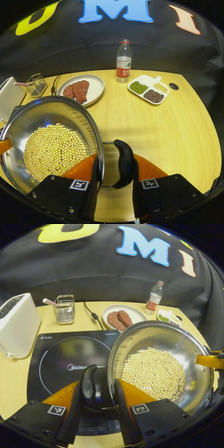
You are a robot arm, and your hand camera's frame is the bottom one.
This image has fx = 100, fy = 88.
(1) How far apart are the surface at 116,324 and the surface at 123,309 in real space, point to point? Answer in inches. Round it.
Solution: 6 in or so.
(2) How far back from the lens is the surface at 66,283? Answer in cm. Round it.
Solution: 39 cm.
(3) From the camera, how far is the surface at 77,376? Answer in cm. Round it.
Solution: Maybe 21 cm.
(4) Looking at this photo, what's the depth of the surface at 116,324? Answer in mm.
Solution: Close to 411 mm.
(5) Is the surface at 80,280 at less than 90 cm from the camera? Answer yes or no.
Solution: Yes
